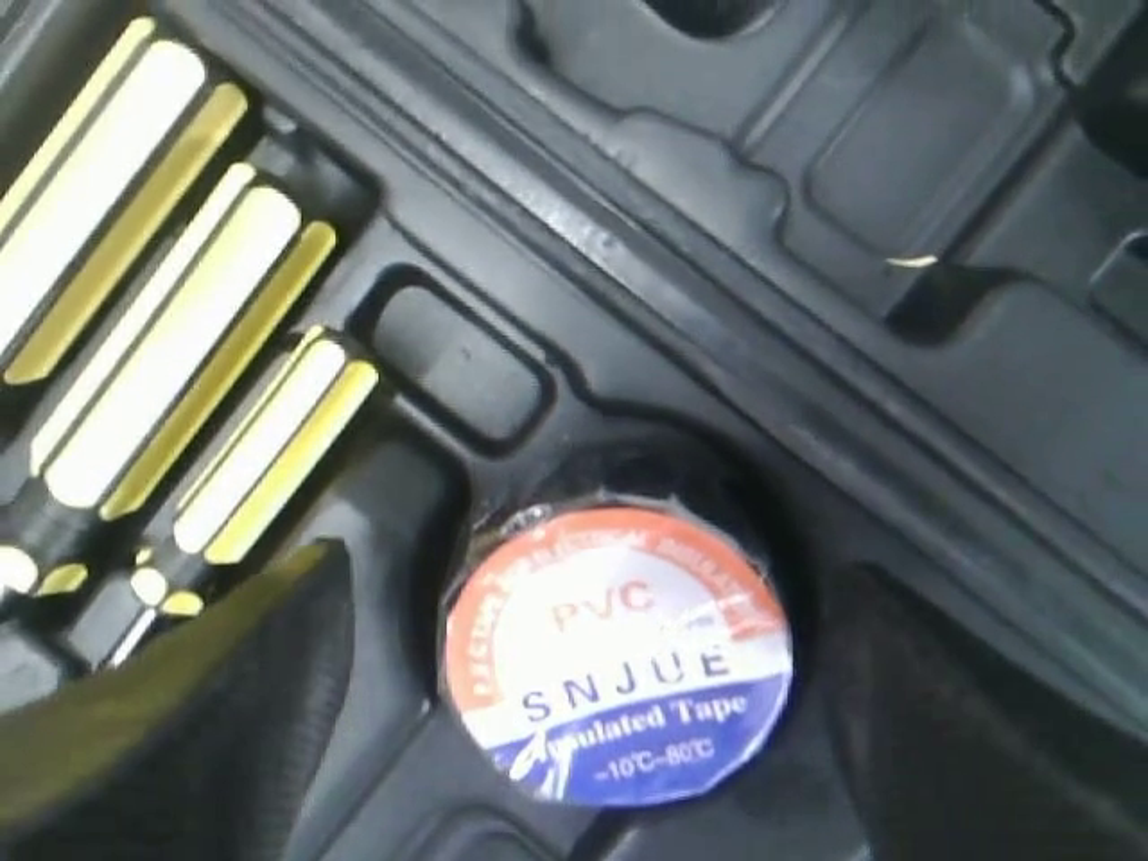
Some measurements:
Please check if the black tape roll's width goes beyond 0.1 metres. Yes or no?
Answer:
No.
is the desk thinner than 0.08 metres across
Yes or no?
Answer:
I can't spot any desk.
